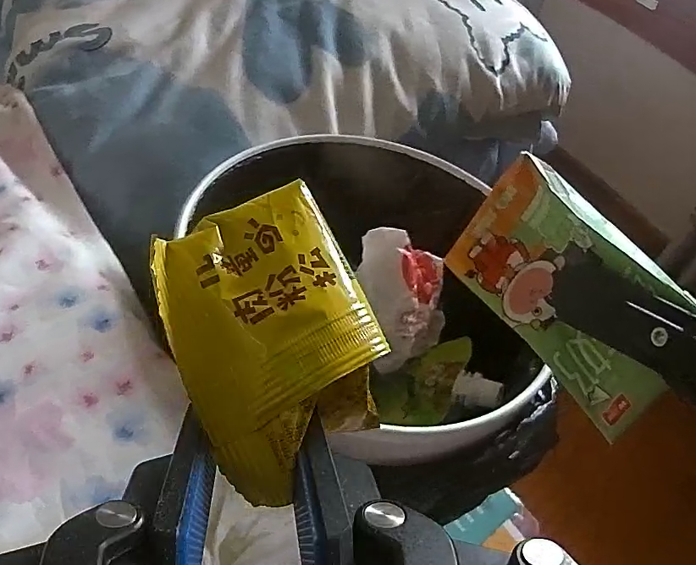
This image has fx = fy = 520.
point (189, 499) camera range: 81 millimeters.
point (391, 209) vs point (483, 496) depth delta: 128 millimeters.
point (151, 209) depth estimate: 307 millimeters.
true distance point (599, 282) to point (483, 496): 118 millimeters.
